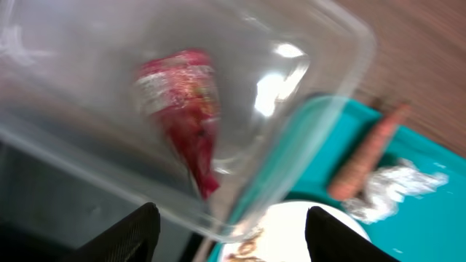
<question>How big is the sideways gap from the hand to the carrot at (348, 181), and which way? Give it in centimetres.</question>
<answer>12.4 cm right</answer>
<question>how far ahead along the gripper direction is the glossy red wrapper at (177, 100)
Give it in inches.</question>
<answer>5.2 in</answer>
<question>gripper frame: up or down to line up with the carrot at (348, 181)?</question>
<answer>down</answer>
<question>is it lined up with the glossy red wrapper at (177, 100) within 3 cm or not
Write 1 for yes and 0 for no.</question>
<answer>0</answer>
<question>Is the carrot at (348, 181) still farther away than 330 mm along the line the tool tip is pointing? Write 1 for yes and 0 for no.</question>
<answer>0</answer>
